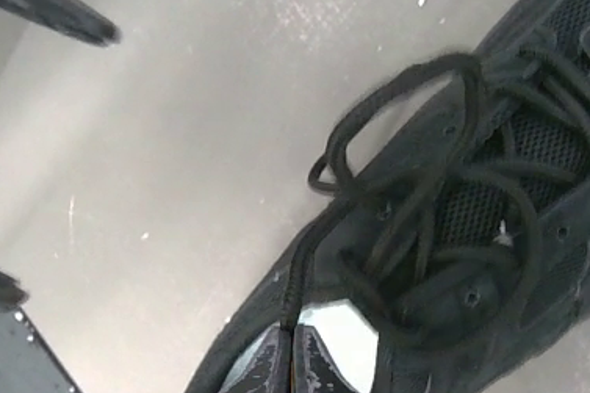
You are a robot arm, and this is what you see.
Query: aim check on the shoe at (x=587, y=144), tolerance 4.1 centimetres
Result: no
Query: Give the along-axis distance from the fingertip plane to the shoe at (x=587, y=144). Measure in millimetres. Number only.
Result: 49
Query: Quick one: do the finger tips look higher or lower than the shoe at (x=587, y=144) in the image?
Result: lower
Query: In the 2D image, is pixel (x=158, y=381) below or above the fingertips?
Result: below
